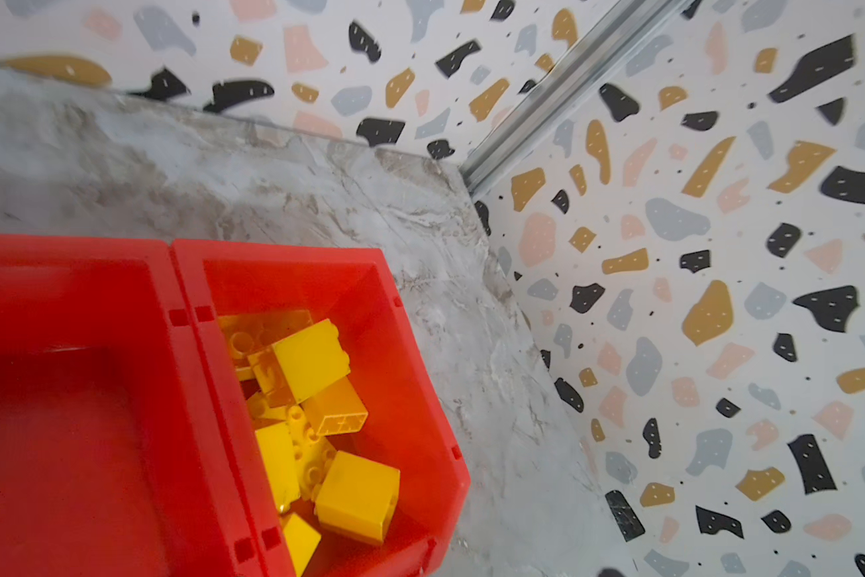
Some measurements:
Is the width of the yellow lego at column 357, row 498 above 30 millimetres? Answer yes or no.
yes
What is the distance between the camera and the yellow lego at column 357, row 498?
243 millimetres
